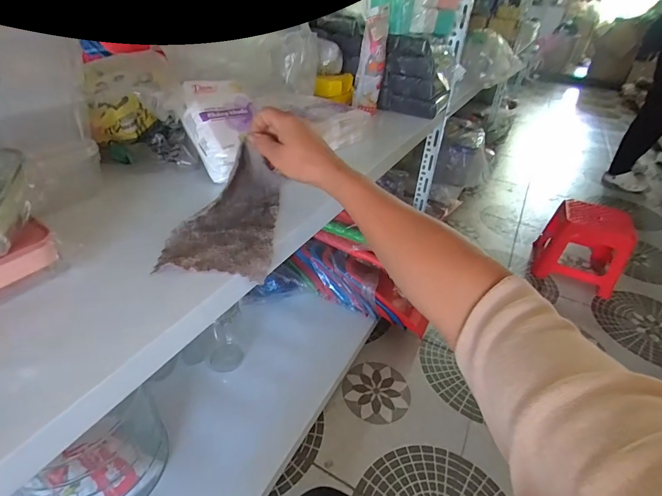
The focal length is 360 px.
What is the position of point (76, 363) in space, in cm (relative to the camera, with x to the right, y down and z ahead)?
(-27.2, 12.4, 38.7)

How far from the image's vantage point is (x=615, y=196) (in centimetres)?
228.5

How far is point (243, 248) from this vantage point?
41.7 centimetres

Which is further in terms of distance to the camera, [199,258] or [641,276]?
[641,276]

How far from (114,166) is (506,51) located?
1.28 meters

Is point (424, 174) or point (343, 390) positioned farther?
point (424, 174)

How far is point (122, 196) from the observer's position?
53.6 centimetres

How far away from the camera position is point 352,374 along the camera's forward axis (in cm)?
103.0

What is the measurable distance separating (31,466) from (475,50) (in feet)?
4.73

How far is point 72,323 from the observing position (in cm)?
38.4

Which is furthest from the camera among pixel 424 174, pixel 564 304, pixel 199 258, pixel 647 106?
pixel 647 106

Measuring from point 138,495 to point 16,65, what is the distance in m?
0.73

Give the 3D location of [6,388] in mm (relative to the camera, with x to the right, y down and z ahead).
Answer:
(-307, 133, 343)

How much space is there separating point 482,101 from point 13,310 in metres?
2.56

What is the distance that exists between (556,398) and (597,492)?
0.04m

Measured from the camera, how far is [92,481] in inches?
24.51

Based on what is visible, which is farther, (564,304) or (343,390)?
(564,304)

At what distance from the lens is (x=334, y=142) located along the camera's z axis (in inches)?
26.11

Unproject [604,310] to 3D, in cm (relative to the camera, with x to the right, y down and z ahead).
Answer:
(103.1, 23.4, 136.4)

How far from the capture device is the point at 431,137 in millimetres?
1064

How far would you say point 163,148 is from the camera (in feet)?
1.83

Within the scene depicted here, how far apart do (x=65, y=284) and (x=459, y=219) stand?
5.370ft

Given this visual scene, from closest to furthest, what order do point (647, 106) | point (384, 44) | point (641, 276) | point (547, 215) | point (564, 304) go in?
point (384, 44) → point (564, 304) → point (641, 276) → point (547, 215) → point (647, 106)
